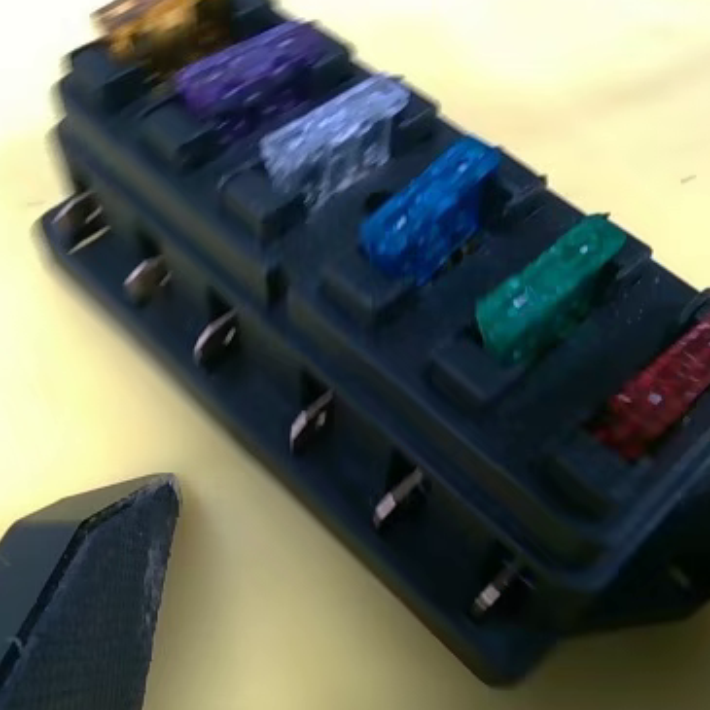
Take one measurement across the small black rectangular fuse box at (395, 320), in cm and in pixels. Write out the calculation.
True span: about 4.9 cm
Edges: (260, 458), (538, 175)
Span in pixels = sqrt((538 - 260)^2 + (458 - 175)^2) = 397 px
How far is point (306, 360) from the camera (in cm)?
9.1
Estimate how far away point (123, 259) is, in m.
0.112
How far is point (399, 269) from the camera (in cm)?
8.7
